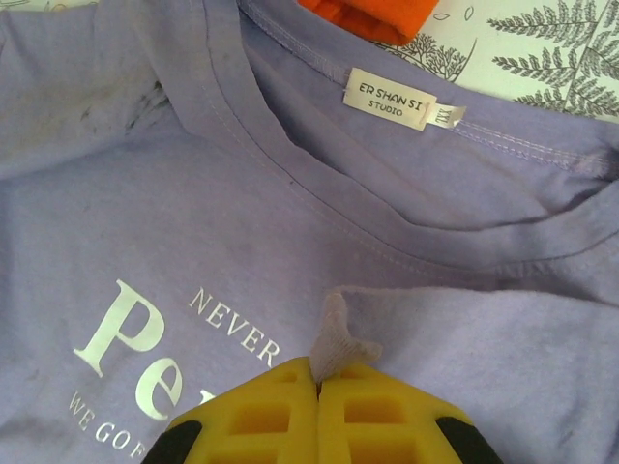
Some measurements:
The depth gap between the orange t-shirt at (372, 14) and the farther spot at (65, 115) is 4 centimetres.
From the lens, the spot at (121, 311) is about 19 centimetres away.
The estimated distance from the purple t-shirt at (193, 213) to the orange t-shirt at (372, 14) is 12 centimetres.
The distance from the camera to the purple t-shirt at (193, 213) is 19 centimetres.
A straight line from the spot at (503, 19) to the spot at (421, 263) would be 12 centimetres long.
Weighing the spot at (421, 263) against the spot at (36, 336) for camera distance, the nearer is the spot at (421, 263).
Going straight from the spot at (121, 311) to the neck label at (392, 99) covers 17 centimetres.
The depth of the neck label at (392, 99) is 18 centimetres.
